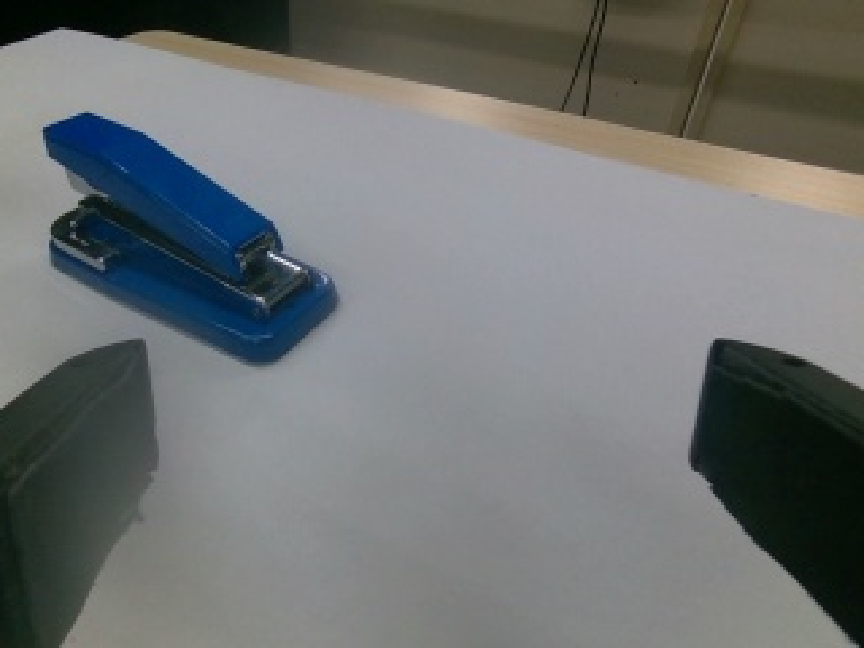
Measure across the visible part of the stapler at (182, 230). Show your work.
Physical span ≈ 5.7 cm
Edge pixels: (141, 309), (209, 181)
Apparent span = √((209 - 141)² + (309 - 181)²) = 145 px
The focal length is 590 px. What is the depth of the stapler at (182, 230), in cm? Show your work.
Distance = focal length · physical span / apparent span = 590 · 5.7 / 145 = 23.2 cm
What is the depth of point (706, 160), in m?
0.37
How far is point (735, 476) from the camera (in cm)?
8.4
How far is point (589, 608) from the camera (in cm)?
14.4
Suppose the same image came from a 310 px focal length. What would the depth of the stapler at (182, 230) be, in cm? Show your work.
Distance = focal length · physical span / apparent span = 310 · 5.7 / 145 = 12.2 cm
